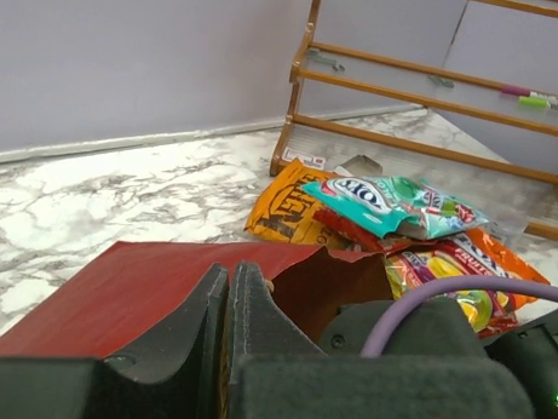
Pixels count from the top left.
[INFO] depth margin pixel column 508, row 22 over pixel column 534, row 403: 67.4cm
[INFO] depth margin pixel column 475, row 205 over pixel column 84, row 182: 11.5cm
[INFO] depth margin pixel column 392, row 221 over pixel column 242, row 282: 35.4cm
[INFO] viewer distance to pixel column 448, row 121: 100.9cm
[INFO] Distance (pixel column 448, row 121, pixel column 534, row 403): 85.7cm
